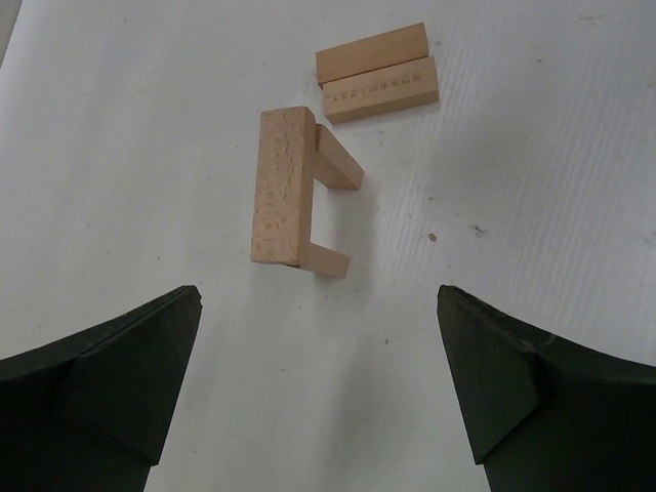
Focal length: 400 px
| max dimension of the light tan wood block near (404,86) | 7.5 centimetres. |
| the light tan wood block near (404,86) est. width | 2.7 centimetres. |
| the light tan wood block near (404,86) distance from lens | 25.2 centimetres. |
